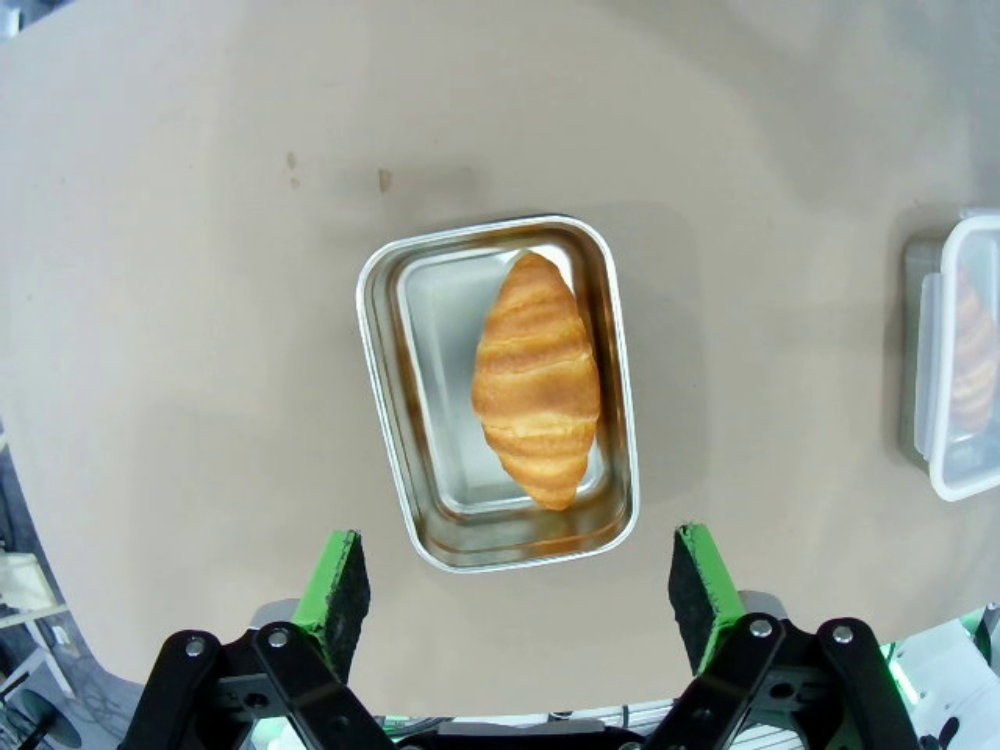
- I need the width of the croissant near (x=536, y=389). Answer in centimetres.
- I'd put it at 6.5 cm.
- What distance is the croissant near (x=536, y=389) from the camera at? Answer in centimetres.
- Depth: 28.9 cm.
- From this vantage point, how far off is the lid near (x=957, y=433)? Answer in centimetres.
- About 32.8 cm.
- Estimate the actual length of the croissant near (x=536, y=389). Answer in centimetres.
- Looks like 13.9 cm.
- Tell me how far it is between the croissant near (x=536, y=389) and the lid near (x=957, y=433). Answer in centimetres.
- Somewhere around 33.1 cm.
